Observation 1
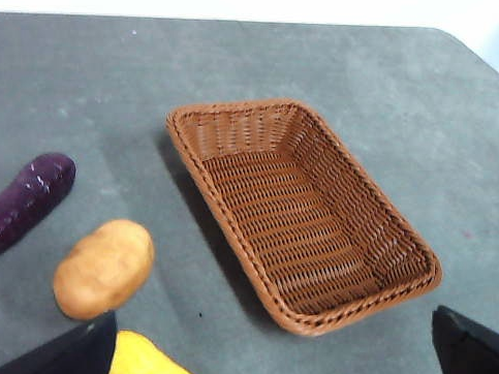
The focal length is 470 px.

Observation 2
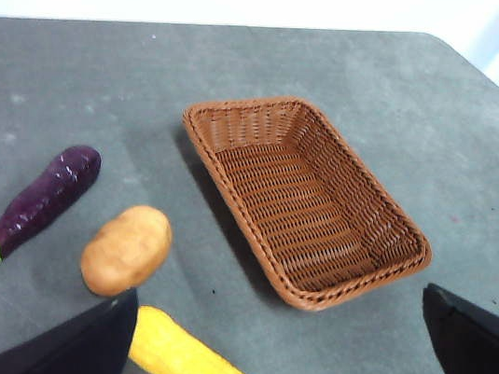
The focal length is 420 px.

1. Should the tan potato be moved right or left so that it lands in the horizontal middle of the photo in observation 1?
Right
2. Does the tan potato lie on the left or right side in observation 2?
Left
